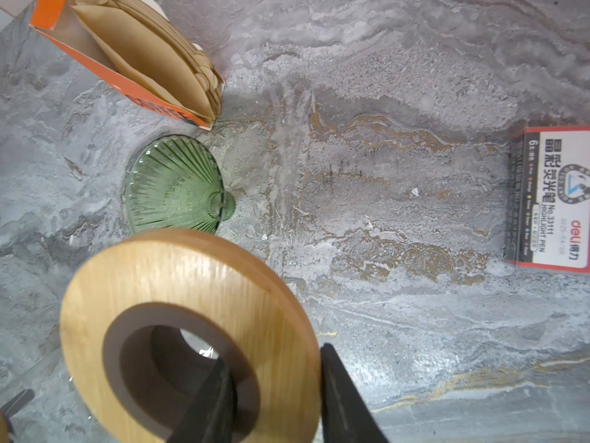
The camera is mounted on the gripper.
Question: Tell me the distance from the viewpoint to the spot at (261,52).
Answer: I'd estimate 25.9 cm.

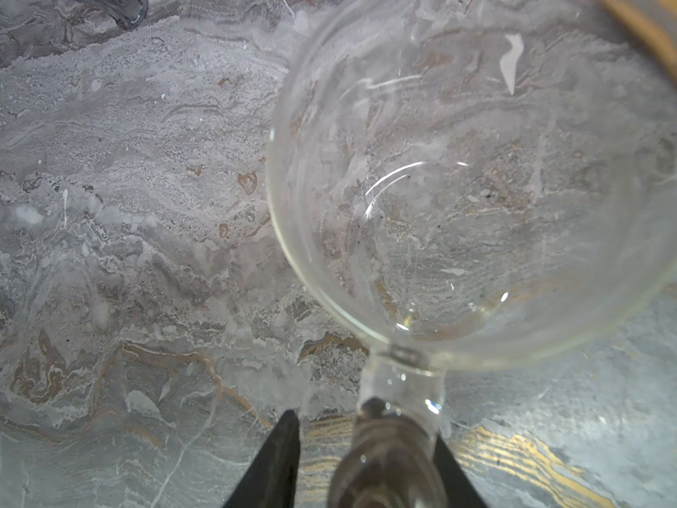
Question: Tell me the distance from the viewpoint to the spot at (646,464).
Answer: I'd estimate 11.7 cm.

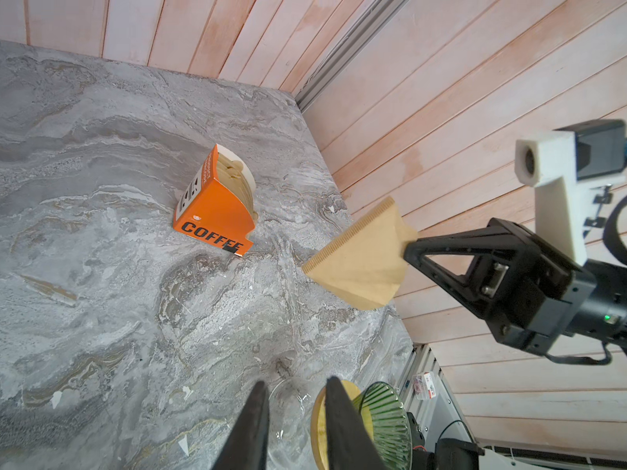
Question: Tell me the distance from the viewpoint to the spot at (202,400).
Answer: I'd estimate 30.6 cm.

